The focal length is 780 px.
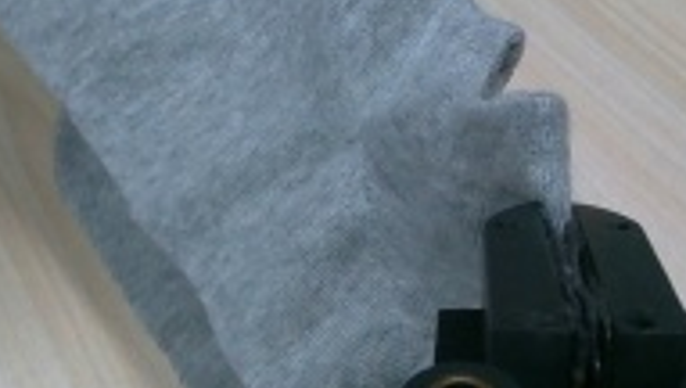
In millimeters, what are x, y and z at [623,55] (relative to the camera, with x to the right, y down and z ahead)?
(83, -41, 222)

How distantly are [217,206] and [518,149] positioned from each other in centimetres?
6.1

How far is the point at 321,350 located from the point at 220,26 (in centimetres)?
7.4

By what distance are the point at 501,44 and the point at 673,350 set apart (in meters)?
0.07

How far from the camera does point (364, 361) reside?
0.369 ft

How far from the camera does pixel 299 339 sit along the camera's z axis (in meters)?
0.12

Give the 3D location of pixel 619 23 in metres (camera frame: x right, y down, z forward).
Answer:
(0.084, -0.052, 0.228)

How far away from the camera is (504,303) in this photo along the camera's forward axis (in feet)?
0.25

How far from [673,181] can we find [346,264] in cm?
11.7

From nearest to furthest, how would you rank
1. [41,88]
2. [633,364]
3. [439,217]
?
1. [633,364]
2. [439,217]
3. [41,88]

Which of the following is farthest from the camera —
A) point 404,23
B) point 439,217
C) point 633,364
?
point 404,23

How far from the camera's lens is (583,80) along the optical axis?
21.8 centimetres

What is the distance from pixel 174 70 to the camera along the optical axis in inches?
6.37

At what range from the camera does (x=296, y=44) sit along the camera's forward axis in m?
0.15

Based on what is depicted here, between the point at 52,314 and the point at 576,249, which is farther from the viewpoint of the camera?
the point at 52,314

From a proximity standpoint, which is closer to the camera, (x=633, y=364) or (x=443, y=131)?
(x=633, y=364)

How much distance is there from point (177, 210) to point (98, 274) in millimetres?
61

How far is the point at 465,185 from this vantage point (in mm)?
109

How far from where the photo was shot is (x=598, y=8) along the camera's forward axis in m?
0.23

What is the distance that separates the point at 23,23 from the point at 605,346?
142 mm

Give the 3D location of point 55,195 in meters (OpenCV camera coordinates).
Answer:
(-0.069, 0.001, 0.209)

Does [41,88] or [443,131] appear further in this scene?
[41,88]

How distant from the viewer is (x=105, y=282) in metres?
0.20
